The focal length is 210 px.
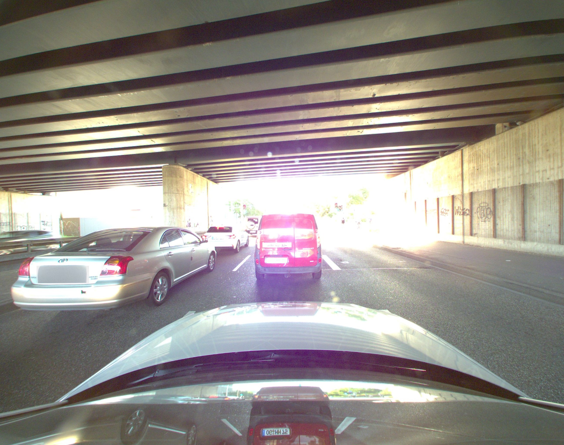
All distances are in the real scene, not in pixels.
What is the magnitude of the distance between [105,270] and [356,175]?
1816cm

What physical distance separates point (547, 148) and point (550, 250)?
3.26m

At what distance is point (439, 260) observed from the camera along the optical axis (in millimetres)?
7010

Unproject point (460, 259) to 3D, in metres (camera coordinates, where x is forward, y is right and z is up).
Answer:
(6.93, 5.74, -1.23)

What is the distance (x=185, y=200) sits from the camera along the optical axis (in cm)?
1313

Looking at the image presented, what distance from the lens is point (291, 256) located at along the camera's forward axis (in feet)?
17.1

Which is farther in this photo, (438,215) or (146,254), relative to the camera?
(438,215)

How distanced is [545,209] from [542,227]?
1.89ft

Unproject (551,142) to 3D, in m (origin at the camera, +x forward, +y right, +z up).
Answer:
(6.75, 8.49, 2.48)

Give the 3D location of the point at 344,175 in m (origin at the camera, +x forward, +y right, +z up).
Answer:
(18.51, 5.16, 3.93)

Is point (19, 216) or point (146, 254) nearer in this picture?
point (146, 254)

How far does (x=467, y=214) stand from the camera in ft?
32.9

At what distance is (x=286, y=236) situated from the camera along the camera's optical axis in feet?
17.1

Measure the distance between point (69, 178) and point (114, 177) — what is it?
10.8 feet

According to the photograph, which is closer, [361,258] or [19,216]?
[361,258]

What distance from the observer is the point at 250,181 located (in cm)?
1989

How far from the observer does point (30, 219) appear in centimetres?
2125

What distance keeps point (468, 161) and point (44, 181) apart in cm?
2918

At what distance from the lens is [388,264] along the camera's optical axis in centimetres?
712

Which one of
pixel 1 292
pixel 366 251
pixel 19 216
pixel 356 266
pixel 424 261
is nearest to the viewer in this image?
pixel 1 292

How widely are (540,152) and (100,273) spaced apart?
12236mm

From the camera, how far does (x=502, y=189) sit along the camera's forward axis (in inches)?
328

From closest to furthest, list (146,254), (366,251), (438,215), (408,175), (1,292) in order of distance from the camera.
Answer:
(146,254)
(1,292)
(366,251)
(438,215)
(408,175)
